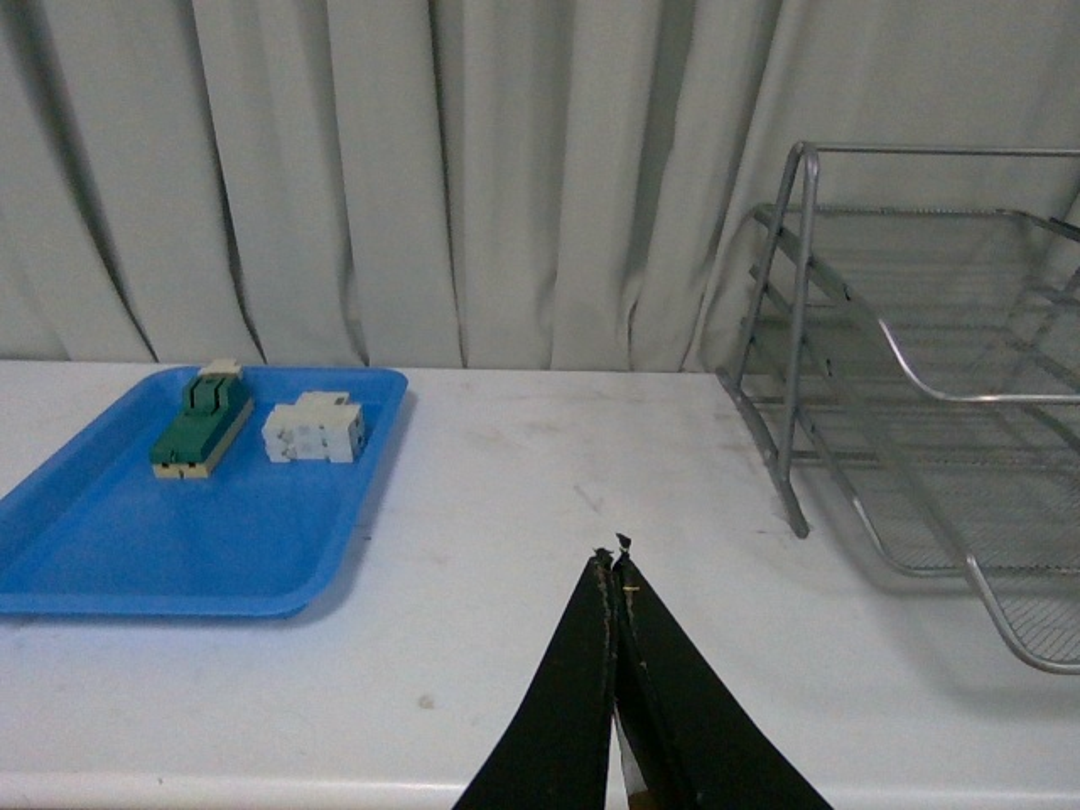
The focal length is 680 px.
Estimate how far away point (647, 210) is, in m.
0.643
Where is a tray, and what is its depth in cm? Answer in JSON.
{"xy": [102, 566], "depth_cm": 47.1}
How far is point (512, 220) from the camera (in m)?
0.638
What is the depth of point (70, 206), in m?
0.626
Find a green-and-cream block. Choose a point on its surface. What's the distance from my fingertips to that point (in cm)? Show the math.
Where the fingertips would meet: pixel (598, 556), depth ≈ 10.2 cm
Green-and-cream block: pixel (199, 421), depth ≈ 57.6 cm
Ahead = object depth - fingertip depth = 57.6 - 10.2 = 47.4 cm
Right of the fingertips ≈ -30.1 cm
Down from the fingertips ≈ -1.6 cm
Distance = sqrt(ahead^2 + right^2 + down^2) = sqrt(47.4^2 + (-30.1)^2 + (-1.6)^2) = 56.2 cm
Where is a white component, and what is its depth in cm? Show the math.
Pixel: (313, 427)
Edge pixels: (264, 426), (365, 426)
Span in the image = 365 - 264 = 101 px
Real span ≈ 8.3 cm
Distance from the camera = focal length * real span / span in the image = 680 * 8.3 / 101 = 55.9 cm
